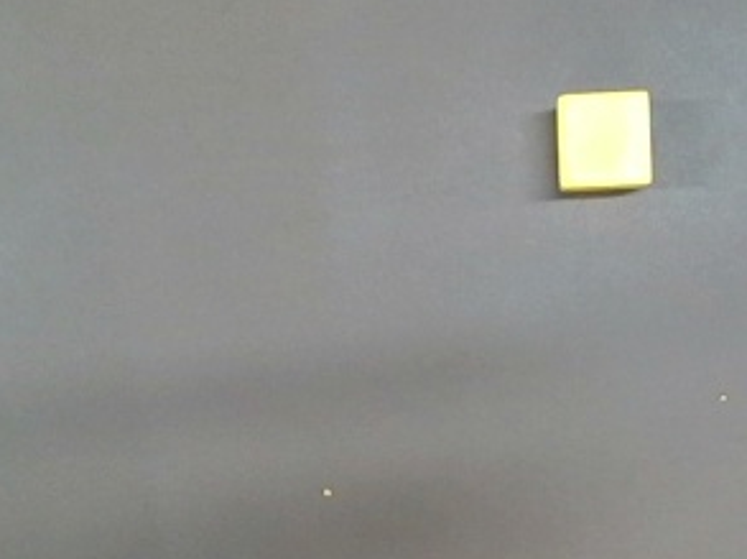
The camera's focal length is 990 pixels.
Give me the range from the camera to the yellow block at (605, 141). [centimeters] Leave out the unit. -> 53.7
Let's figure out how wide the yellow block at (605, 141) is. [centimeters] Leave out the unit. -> 5.4
